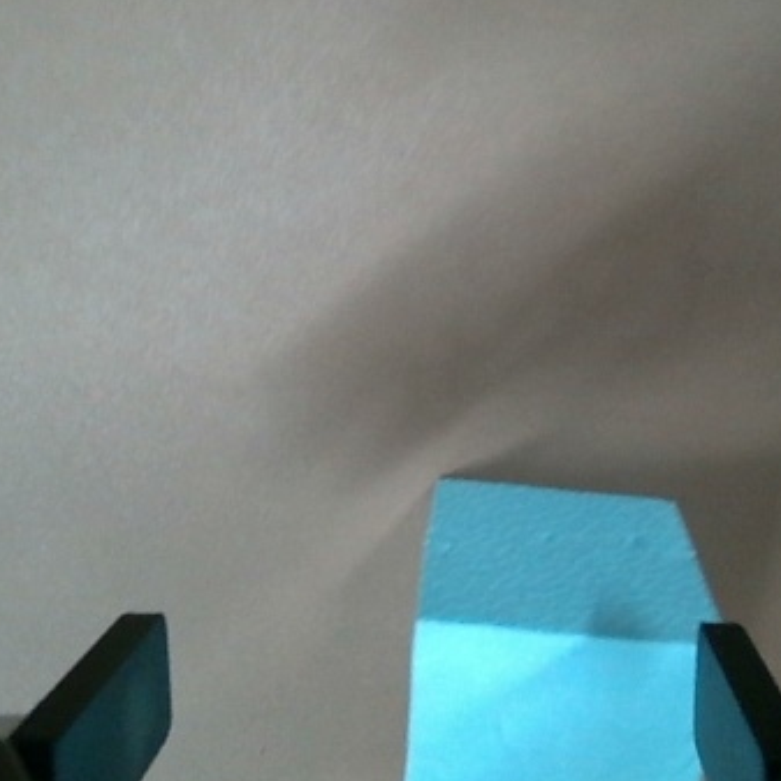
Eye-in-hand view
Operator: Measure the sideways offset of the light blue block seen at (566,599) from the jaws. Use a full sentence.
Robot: The horizontal offset in the image from the tool tip to the light blue block seen at (566,599) is 26 mm right.
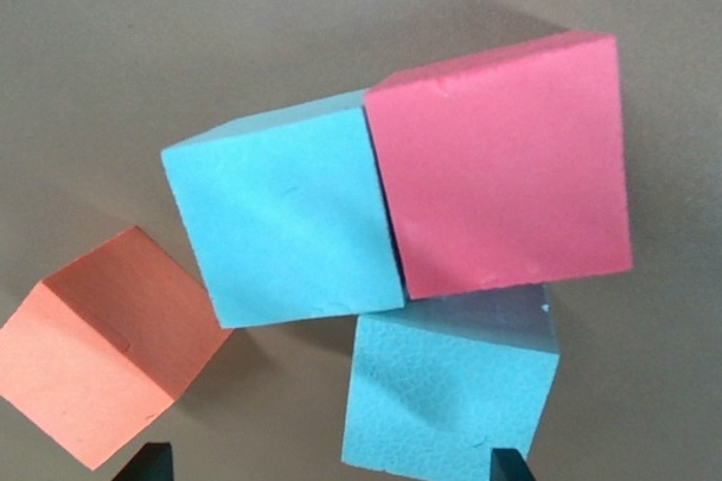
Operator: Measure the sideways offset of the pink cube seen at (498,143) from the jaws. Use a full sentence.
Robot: The horizontal offset in the image from the tool tip to the pink cube seen at (498,143) is 44 mm right.
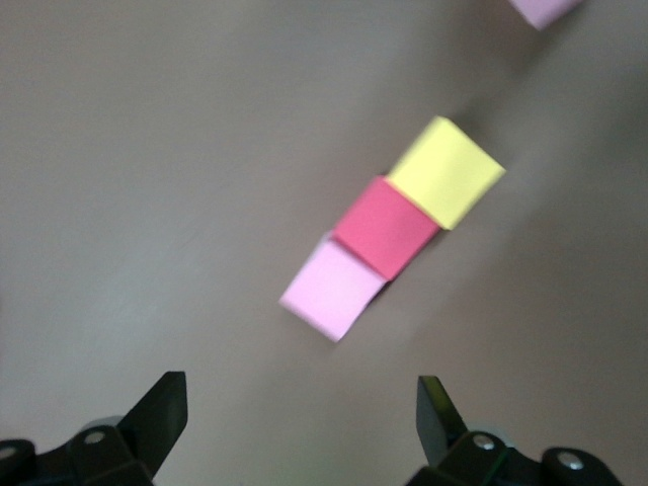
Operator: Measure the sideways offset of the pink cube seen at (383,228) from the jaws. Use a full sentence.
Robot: The horizontal offset in the image from the tool tip to the pink cube seen at (383,228) is 54 mm right.
